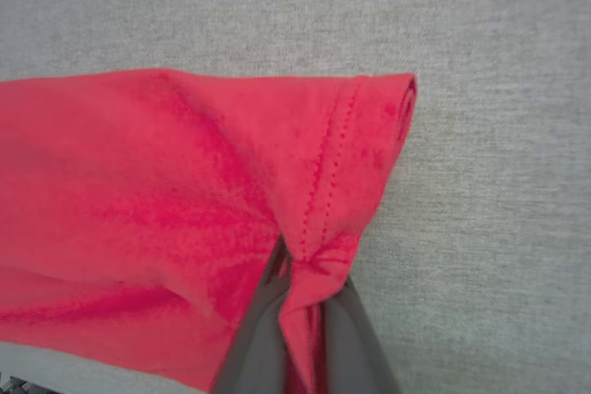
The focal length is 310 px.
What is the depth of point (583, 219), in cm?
9.9
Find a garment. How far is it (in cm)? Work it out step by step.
Pixel: (111, 171)
Edge pixels: (146, 371), (152, 69)
Apparent span = √((152 − 146)² + (371 − 69)²) = 302 px
True span ≈ 13.3 cm
Distance = focal length × true span ÷ apparent span = 310 × 13.3 ÷ 302 = 13.7 cm
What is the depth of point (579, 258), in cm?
10.0
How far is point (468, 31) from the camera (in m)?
0.107
